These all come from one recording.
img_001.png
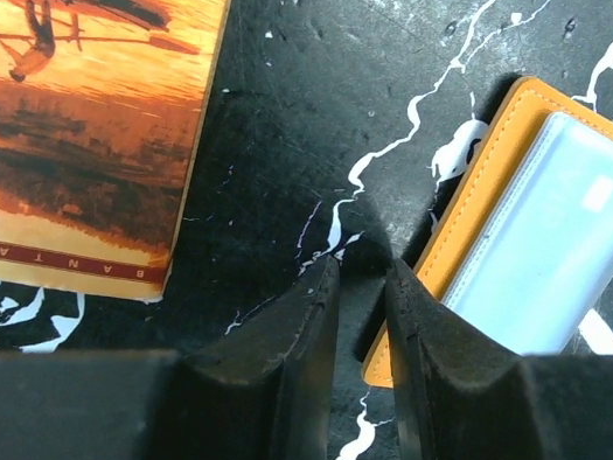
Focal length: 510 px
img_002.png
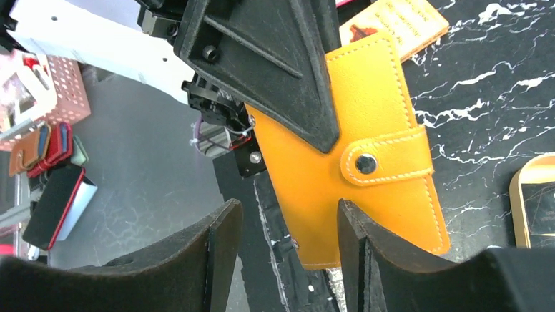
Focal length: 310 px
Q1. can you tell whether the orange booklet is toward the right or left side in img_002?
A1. Right

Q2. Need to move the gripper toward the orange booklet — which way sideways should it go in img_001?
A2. Left

